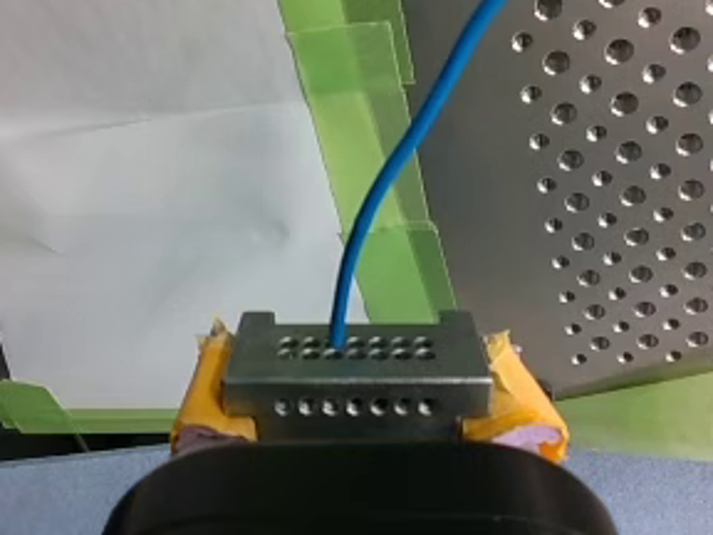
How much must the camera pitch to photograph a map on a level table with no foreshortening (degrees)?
44°.
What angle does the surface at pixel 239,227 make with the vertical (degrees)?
85°.
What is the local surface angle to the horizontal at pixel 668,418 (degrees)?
8°.
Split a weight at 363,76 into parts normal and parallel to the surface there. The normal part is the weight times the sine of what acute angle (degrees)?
89°.
